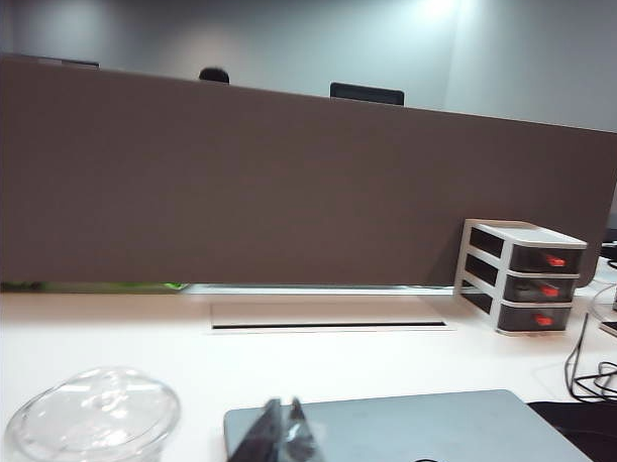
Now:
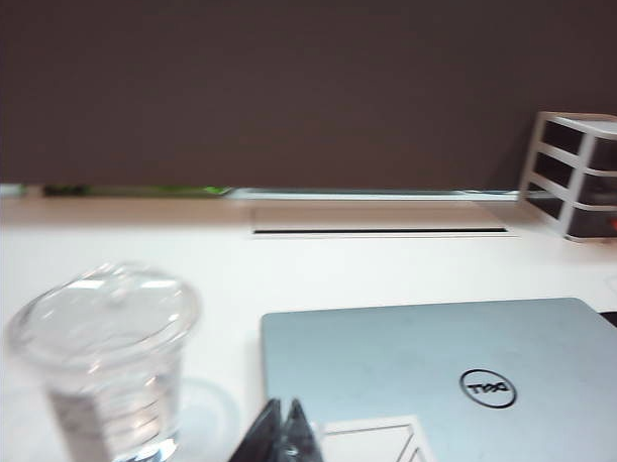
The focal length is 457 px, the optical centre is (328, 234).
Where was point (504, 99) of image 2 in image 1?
[437, 207]
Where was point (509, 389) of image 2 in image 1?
out of view
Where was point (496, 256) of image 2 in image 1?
[437, 349]
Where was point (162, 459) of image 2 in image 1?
out of view
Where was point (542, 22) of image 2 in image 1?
[465, 147]
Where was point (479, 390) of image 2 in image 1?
out of view
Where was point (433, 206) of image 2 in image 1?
[379, 300]
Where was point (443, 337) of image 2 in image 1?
[393, 430]
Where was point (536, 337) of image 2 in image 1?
[474, 428]
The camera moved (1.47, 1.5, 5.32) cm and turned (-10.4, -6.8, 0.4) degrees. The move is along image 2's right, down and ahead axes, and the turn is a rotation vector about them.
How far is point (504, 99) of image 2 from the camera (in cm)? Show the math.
Same point in image 1: (437, 207)
Lens distortion: small
Corrected for the turn = (437, 207) rotated by (10.4, 6.8, -0.4) degrees = (500, 118)
Disparity in y = 118 - 99 = 19 px
Pixels from centre = 118 - 234 = -116 px
Depth = (focal length · move down - pixels from centre · move ahead) / disparity = (457 · 1.5 - (-116) · 5.32) / 19 = (685.5 - (-617.12)) / 19 = 1302.62 / 19 = 68.6 cm
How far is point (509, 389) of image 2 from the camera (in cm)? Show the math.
Same point in image 1: out of view, so can't triangulate
Estimated depth ≈ 33.5 cm
